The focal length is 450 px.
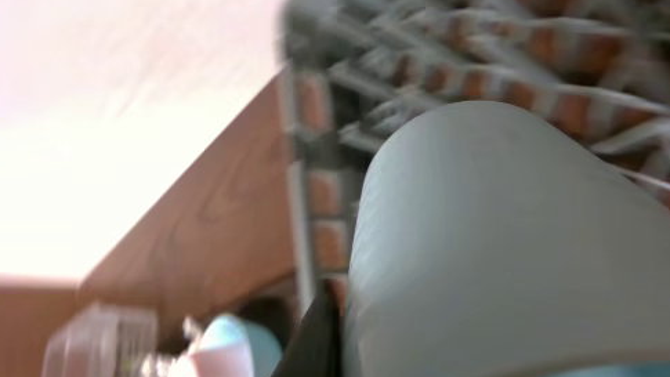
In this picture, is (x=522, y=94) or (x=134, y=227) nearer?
(x=522, y=94)

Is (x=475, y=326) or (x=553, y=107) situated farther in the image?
(x=553, y=107)

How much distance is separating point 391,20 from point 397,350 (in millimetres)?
378

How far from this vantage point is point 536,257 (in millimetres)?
70

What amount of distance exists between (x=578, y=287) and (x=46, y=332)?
1.318 meters

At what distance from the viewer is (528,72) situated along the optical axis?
0.291m

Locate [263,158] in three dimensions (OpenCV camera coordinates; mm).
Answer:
(-90, -39, 562)

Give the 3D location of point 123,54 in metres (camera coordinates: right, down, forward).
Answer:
(-0.238, -0.151, 0.494)

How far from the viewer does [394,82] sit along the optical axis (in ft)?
1.268

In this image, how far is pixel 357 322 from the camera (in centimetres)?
7.8

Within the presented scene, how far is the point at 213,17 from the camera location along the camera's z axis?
467 mm

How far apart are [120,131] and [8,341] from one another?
2.491 feet

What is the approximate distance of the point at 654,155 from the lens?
0.232 meters

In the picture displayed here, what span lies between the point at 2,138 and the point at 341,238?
0.542 m

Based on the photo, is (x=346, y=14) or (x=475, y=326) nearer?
(x=475, y=326)

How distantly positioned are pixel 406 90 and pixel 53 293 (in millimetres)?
1148

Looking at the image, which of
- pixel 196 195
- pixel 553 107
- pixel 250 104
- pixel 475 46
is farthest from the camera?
pixel 196 195

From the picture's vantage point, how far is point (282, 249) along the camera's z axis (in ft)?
1.630

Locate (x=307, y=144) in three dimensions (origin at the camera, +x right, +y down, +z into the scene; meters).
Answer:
(-0.021, -0.034, 0.341)

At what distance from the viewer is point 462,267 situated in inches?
2.91

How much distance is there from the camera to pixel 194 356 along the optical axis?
430mm

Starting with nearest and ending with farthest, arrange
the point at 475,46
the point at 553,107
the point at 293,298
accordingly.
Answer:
the point at 553,107, the point at 475,46, the point at 293,298
